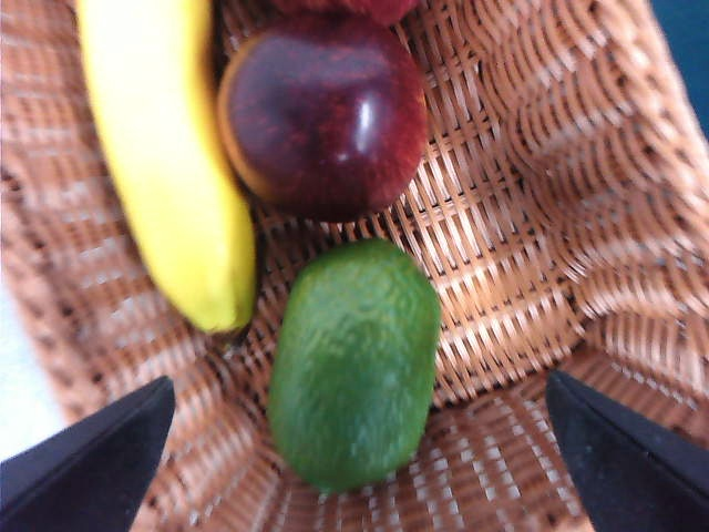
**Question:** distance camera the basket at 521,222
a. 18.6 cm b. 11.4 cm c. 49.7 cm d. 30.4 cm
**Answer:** a

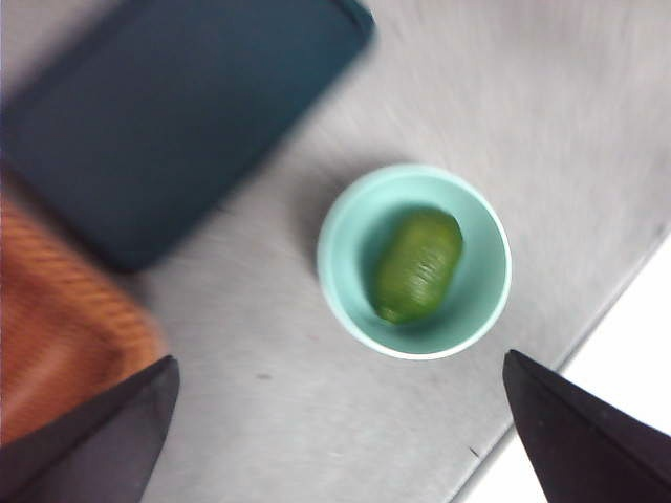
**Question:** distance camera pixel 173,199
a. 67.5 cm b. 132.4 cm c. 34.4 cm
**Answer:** c

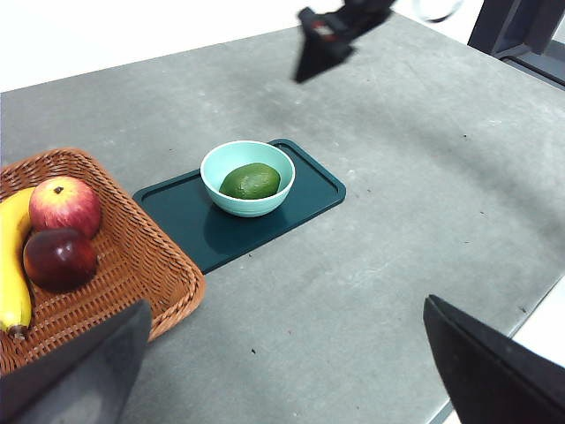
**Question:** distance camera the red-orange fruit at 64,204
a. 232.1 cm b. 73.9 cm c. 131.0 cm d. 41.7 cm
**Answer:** d

